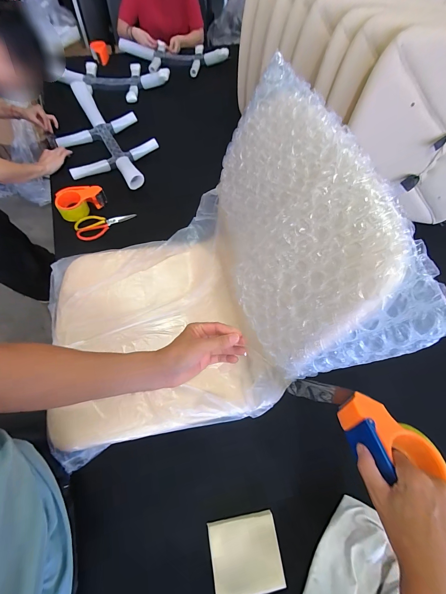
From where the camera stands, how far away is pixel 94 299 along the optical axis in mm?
665

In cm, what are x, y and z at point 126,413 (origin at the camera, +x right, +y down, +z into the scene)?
(-19.0, 22.9, 52.9)

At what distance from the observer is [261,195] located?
44.8 cm

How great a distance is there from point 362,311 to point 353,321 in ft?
0.05

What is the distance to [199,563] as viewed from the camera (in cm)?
48.8

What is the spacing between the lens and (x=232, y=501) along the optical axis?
0.55 m

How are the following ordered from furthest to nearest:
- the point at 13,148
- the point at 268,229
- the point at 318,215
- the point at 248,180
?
1. the point at 13,148
2. the point at 248,180
3. the point at 268,229
4. the point at 318,215

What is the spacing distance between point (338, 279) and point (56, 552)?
0.55 meters

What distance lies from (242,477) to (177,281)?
474 mm

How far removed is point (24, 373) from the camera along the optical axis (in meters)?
0.35

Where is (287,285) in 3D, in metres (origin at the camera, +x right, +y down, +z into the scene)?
(0.089, -0.016, 0.371)

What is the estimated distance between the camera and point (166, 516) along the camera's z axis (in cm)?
53.5

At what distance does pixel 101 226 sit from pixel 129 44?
54.42 inches

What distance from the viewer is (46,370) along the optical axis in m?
0.36

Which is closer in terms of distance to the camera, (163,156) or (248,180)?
(248,180)

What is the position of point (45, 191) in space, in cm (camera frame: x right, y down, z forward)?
(-118.2, -70.4, 179.4)

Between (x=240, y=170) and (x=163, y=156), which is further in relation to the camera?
(x=163, y=156)

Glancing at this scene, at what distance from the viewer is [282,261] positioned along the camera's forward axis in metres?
0.38

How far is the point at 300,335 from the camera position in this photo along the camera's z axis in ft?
1.13

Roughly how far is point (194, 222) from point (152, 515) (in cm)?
68.9

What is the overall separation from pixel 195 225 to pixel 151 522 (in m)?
0.69

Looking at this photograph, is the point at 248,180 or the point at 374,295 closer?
the point at 374,295

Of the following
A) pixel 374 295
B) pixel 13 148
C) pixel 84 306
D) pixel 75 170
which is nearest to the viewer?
pixel 374 295
